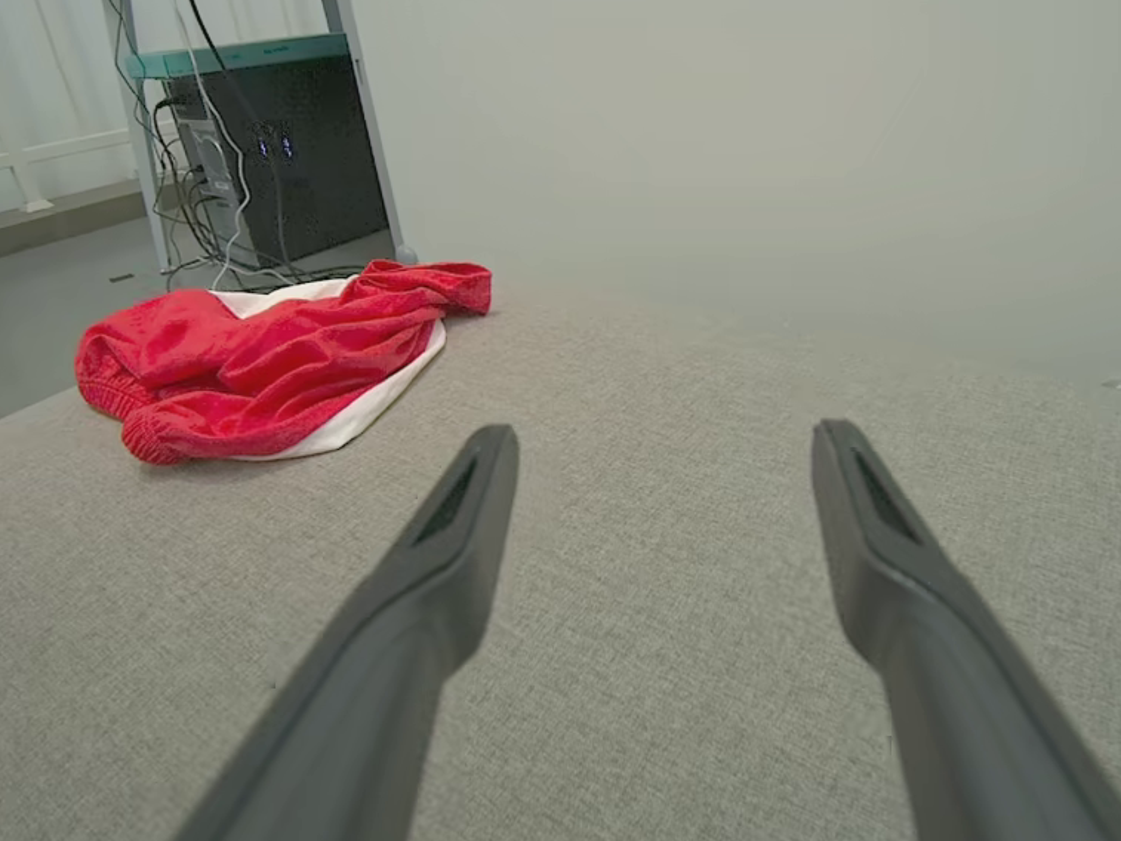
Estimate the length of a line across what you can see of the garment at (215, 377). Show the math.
Actual size: about 21.6 cm
Edge pixels: (83, 397), (444, 343)
Apparent size = sqrt((444 - 83)^2 + (397 - 343)^2) = 365 px
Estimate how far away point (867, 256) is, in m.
0.742
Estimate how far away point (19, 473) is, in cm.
38.7
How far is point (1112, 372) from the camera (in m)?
0.658
